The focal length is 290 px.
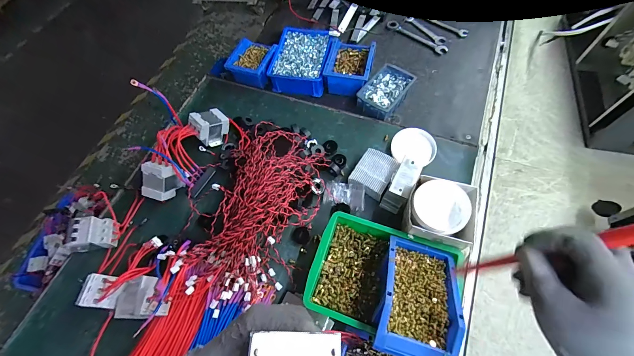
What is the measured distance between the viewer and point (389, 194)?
0.61 metres

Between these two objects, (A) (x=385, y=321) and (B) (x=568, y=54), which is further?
(B) (x=568, y=54)

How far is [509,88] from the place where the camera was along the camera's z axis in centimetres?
75.3

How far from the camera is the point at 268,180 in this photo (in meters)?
0.55

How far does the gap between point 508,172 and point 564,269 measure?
1.562 ft

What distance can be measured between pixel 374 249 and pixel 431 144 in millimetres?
278

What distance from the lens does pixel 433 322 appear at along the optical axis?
431mm

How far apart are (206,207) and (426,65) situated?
691mm

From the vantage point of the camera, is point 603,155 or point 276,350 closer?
point 276,350

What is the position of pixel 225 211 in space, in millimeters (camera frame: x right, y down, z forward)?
(-178, 65, 561)

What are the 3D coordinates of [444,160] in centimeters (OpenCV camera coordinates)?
(29.5, -4.2, 66.3)

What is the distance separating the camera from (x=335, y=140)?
28.08 inches

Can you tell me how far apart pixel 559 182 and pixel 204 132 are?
0.80 m

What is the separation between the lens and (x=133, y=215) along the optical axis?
2.103 ft

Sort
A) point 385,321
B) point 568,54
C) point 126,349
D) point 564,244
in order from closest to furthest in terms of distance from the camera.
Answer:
point 564,244
point 385,321
point 126,349
point 568,54

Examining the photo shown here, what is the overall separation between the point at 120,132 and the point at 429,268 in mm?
1801

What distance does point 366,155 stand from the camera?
63.7cm

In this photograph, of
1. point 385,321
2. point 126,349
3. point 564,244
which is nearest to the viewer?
point 564,244

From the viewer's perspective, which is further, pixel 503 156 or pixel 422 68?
pixel 422 68

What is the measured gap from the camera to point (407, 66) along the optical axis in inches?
31.93

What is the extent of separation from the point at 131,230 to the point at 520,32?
45.46 inches

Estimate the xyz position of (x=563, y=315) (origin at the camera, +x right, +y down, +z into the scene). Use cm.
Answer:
(19.0, 10.6, 22.1)

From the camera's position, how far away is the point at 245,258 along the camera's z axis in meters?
0.55
